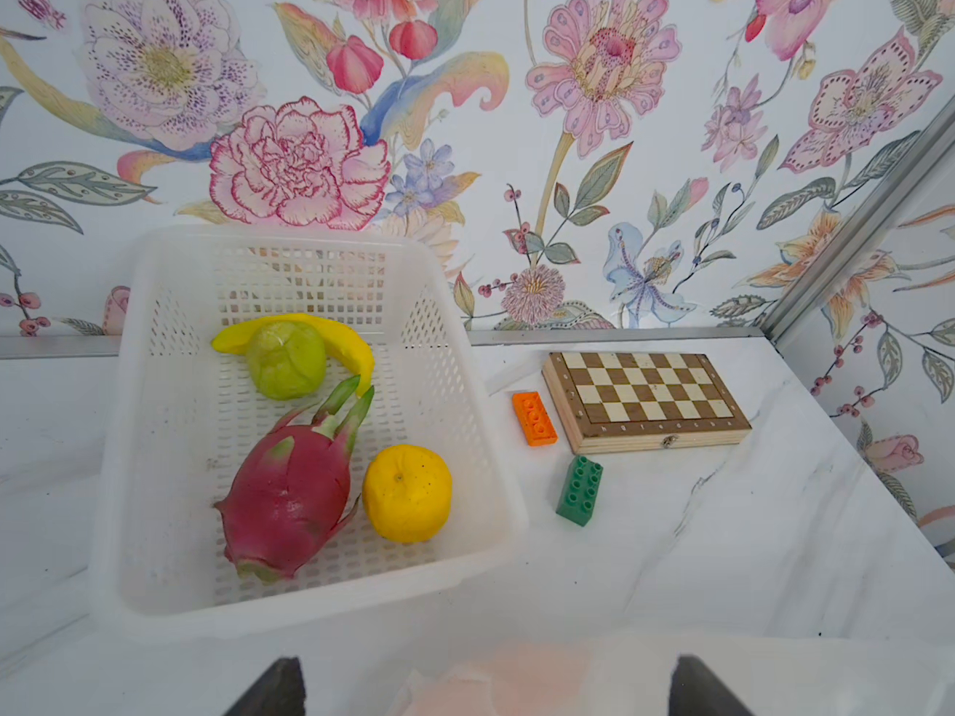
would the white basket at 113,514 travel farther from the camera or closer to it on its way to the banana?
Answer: Farther
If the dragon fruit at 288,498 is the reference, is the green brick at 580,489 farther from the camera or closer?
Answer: Farther
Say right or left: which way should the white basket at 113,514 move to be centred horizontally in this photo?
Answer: Right
